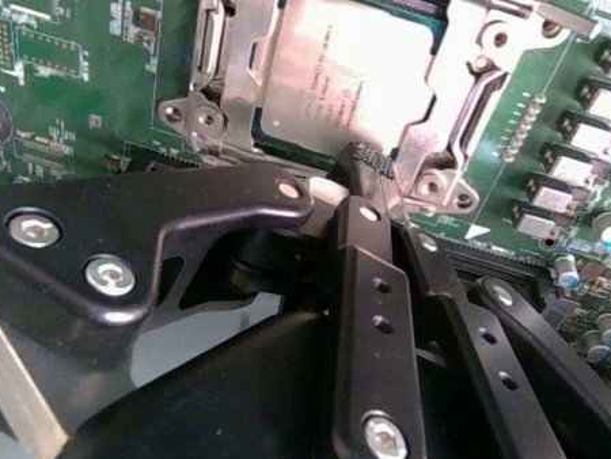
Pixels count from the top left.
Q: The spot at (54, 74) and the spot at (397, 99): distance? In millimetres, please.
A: 106 millimetres
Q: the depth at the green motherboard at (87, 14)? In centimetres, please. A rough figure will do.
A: 15 centimetres
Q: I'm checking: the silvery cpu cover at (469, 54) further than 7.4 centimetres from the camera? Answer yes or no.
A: yes
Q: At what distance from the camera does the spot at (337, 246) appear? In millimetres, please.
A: 106 millimetres
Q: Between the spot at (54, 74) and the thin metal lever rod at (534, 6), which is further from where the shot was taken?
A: the spot at (54, 74)
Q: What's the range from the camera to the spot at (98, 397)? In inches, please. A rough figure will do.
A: 3 inches
